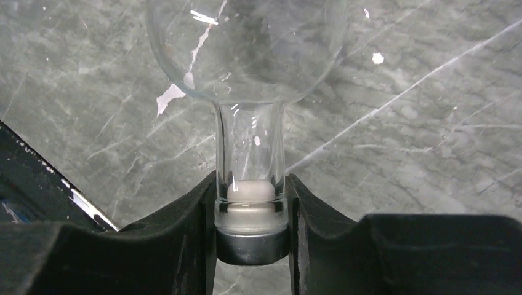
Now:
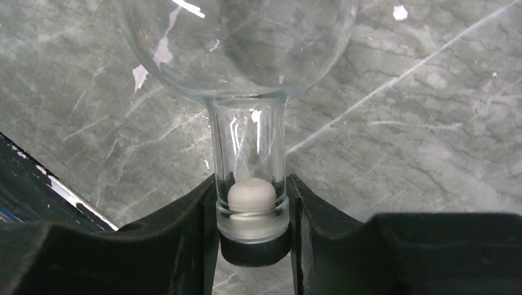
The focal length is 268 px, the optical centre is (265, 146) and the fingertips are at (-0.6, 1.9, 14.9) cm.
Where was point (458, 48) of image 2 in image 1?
[425, 87]
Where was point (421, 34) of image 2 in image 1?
[395, 75]
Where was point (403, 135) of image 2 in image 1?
[384, 157]
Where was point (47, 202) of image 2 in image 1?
[67, 214]
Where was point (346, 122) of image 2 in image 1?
[336, 145]
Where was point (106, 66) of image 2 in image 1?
[134, 94]
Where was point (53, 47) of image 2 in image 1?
[90, 78]
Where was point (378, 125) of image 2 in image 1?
[363, 148]
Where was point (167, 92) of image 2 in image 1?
[184, 117]
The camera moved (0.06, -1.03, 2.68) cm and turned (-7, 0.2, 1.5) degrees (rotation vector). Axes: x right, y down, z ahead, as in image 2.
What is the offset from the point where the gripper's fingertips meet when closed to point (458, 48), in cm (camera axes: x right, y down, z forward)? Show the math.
Same point in image 1: (425, 87)
Lens distortion: small
Without the rotation = (425, 87) rotated by (7, -0.2, -1.5) degrees = (427, 47)
Parallax in x = 427 - 458 = -31 px
Pixels from centre = 427 - 265 = 162 px
Depth = (focal length * move right - pixels from centre * move ahead) / parallax = (268 * 0.06 - 162 * 2.68) / (-31) = (16.08 - 434.16) / (-31) = -418.08 / (-31) = 13.5 cm
Right of the camera = (x - centre x) * depth / focal length = (458 - 265) * 13.5 / 268 = 9.7 cm
Down from the camera = (y - centre y) * depth / focal length = (48 - 146) * 13.5 / 268 = -4.9 cm
Offset = (right, down, depth) - fingertips = (9.7, -4.9, 13.5) - (-0.6, 1.9, 14.9) = (10.3, -6.8, -1.4) cm
Between the fingers? no
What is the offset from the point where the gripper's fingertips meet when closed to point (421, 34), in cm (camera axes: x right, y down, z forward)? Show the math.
Same point in image 1: (395, 75)
Lens distortion: small
Without the rotation = (395, 75) rotated by (7, -0.2, -1.5) degrees = (397, 35)
Parallax in x = 397 - 421 = -24 px
Pixels from centre = 397 - 265 = 132 px
Depth = (focal length * move right - pixels from centre * move ahead) / parallax = (268 * 0.06 - 132 * 2.68) / (-24) = (16.08 - 353.76) / (-24) = -337.68 / (-24) = 14.1 cm
Right of the camera = (x - centre x) * depth / focal length = (421 - 265) * 14.1 / 268 = 8.2 cm
Down from the camera = (y - centre y) * depth / focal length = (34 - 146) * 14.1 / 268 = -5.9 cm
Offset = (right, down, depth) - fingertips = (8.2, -5.9, 14.1) - (-0.6, 1.9, 14.9) = (8.8, -7.8, -0.8) cm
Between the fingers? no
